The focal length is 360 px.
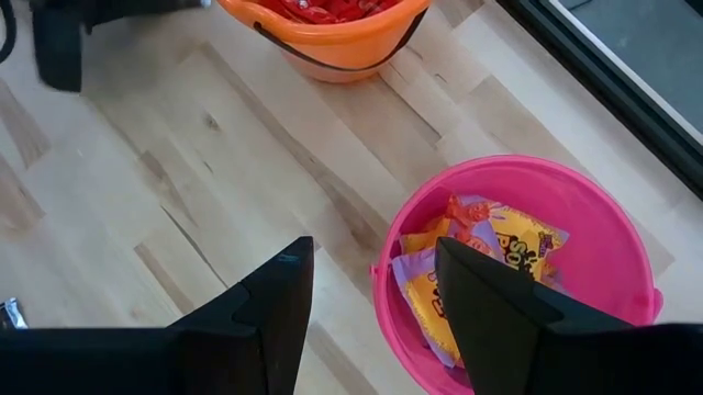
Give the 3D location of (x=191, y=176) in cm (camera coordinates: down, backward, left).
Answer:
(-1.7, -32.7, 14.5)

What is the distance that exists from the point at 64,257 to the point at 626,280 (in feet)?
1.43

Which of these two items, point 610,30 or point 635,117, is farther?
point 610,30

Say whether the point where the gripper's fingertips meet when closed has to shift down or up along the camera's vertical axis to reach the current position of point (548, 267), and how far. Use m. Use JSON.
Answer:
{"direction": "down", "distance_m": 0.032}

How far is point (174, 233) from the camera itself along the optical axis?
321mm

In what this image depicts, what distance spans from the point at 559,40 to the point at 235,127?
29.9 cm

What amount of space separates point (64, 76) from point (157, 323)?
0.700ft

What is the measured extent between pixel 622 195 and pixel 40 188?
0.53 meters

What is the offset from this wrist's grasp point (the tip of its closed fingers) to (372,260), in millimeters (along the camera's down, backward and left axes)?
(38, -201, -9)

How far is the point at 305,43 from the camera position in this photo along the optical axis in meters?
0.20

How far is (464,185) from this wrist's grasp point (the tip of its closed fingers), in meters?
0.14

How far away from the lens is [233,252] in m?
0.32

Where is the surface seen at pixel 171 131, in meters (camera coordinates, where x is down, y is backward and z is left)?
(-0.060, -0.333, 0.167)

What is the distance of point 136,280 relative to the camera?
31.8 centimetres

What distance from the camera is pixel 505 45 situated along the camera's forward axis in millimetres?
327

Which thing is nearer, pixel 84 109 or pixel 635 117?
pixel 635 117

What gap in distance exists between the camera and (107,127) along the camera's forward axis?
0.34 meters

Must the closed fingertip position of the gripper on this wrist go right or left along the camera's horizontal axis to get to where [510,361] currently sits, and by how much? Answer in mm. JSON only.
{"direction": "right", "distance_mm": 21}

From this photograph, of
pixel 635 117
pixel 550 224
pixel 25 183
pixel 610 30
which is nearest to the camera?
pixel 550 224

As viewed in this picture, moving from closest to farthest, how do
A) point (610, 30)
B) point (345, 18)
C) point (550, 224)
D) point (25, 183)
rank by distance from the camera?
point (550, 224), point (345, 18), point (25, 183), point (610, 30)

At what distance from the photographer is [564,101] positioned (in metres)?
0.32

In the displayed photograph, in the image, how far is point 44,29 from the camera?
0.826 feet

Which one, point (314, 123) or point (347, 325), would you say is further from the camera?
point (314, 123)

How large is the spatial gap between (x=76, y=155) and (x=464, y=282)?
38.3cm

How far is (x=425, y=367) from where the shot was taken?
0.21 metres

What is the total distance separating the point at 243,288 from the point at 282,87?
29.1 cm

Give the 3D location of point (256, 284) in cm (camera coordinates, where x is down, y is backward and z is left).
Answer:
(1.8, -7.3, 1.9)
